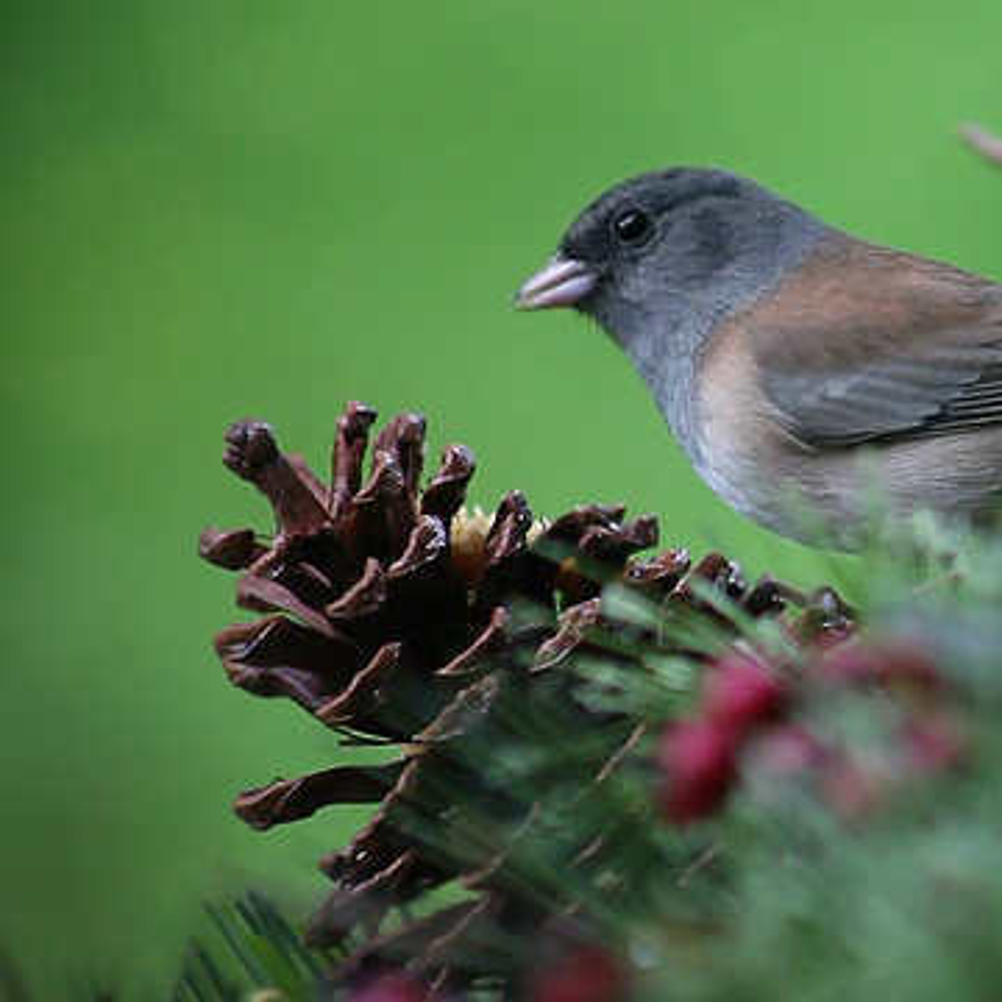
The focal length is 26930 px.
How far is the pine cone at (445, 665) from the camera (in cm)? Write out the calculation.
Edge pixels: (219, 632), (846, 628)
Physical span ≈ 6.3 cm
Span in pixels = √((846 - 219)² + (632 - 628)²) = 627 px
Distance = focal length · physical span / span in pixels = 26930 · 6.3 / 627 = 270.6 cm
